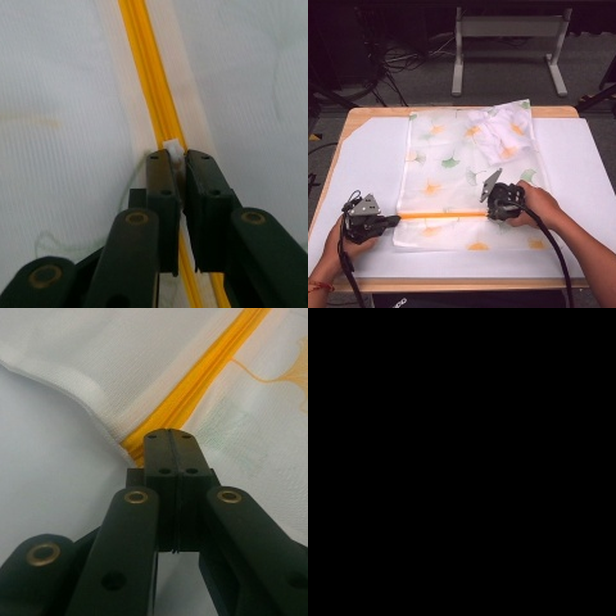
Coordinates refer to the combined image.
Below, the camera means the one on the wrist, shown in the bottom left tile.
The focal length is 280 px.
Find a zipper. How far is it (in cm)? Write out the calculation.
Position in the image: (198, 385)
Opposite edges: (187, 371), (207, 390)
Apparent span = √((207 − 187)² + (390 − 371)²) = 28 px
Physical span ≈ 1.3 cm
Distance from the camera = focal length × physical span / apparent span = 280 × 1.3 / 28 = 13.0 cm
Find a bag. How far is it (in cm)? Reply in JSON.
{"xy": [293, 437], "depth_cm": 12.5}
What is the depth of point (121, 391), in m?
0.113
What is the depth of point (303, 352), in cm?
14.9
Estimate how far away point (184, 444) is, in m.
0.086
